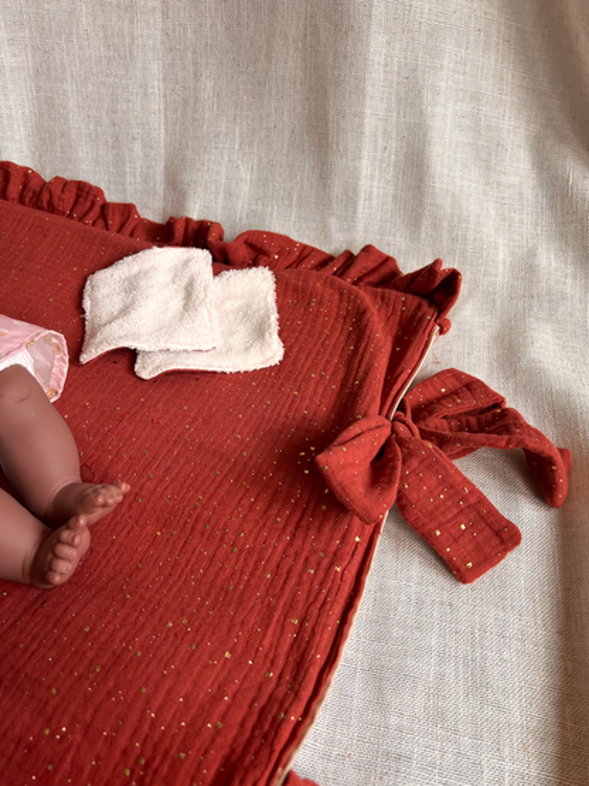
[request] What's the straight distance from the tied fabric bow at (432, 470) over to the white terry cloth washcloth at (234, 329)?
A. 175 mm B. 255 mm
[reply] A.
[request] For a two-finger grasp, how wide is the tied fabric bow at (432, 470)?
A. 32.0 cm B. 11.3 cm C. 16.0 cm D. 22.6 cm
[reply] C.
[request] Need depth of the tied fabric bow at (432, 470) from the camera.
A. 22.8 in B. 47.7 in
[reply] A.
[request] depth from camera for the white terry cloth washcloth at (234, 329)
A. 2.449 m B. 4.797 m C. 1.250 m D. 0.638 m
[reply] D.
